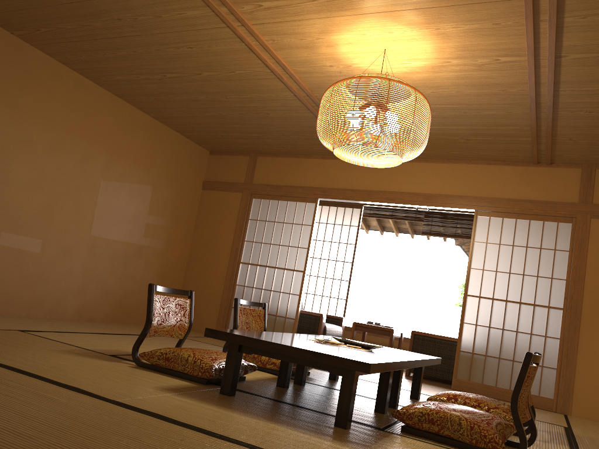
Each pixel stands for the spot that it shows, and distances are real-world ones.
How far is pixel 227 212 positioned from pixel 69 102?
98.1 inches

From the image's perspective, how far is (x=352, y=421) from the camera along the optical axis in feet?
9.39

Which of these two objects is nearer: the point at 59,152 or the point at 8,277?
the point at 8,277

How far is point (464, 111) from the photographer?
180 inches

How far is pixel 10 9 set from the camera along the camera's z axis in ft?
13.7

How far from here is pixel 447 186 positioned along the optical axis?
5875mm

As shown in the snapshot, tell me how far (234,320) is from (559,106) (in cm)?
320

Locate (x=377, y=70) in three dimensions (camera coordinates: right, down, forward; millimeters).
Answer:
(614, -1304, 4110)

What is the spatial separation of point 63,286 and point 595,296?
535cm

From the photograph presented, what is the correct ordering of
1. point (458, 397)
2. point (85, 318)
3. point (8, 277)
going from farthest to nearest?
point (85, 318), point (8, 277), point (458, 397)

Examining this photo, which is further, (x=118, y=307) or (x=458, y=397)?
(x=118, y=307)

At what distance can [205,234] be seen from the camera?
7.14 meters

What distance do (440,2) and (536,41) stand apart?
74cm

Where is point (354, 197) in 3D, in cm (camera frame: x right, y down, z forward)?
(67, -45, 631)

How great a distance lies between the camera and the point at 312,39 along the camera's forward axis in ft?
12.5

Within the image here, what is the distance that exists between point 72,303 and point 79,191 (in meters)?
1.20

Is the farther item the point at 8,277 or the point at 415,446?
the point at 8,277

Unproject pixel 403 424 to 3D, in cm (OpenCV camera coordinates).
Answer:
(61, 111, 304)

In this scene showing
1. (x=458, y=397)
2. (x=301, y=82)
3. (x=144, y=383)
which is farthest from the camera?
(x=301, y=82)

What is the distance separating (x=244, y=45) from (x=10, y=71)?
2.24 meters

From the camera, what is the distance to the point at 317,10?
3.43 m

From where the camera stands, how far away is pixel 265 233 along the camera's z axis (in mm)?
10064

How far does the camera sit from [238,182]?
7.08m
